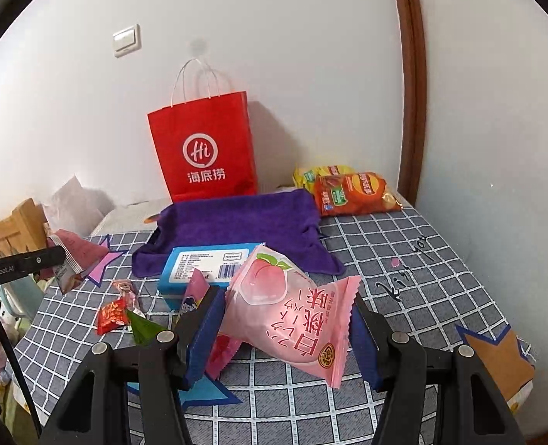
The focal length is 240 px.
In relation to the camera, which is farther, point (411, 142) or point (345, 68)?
point (411, 142)

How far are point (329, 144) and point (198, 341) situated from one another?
0.659m

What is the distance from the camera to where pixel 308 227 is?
431 mm

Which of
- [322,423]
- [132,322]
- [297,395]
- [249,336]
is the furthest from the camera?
[132,322]

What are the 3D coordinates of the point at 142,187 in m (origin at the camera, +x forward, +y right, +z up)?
(0.670, -0.418, 0.114)

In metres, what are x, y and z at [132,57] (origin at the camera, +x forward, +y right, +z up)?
(0.455, -0.400, 0.463)

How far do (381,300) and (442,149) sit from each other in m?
0.478

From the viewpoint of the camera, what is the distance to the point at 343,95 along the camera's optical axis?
569mm

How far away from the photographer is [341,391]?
20.4 centimetres

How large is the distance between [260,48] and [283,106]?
6.86 inches

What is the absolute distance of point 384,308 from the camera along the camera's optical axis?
294mm

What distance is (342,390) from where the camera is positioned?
0.674ft

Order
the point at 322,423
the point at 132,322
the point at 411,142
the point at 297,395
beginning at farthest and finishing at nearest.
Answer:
1. the point at 411,142
2. the point at 132,322
3. the point at 297,395
4. the point at 322,423

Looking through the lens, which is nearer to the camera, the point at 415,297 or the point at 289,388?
the point at 289,388

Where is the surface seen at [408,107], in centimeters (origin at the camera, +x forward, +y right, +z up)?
(55.8, 39.3, 34.6)

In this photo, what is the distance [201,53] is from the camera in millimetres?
483

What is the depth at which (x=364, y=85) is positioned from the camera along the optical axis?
551 millimetres

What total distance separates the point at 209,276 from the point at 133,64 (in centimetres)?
62.2

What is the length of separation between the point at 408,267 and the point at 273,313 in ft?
1.114

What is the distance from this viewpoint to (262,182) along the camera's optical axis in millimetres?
694

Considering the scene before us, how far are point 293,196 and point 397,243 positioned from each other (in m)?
0.250

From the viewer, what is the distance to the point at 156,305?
1.101 ft
